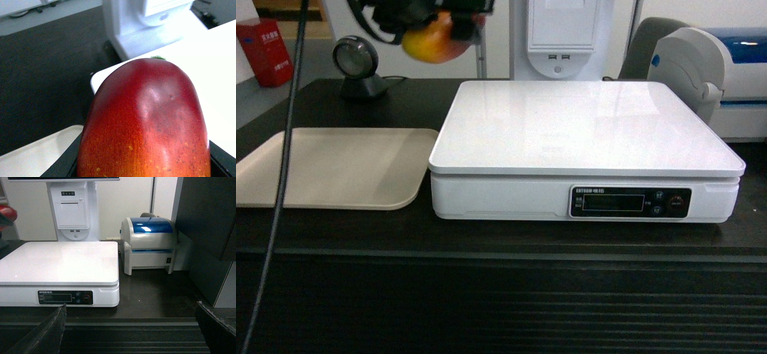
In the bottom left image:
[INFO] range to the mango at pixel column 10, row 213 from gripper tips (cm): 43.9
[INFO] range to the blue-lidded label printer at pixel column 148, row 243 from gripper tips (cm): 42.8
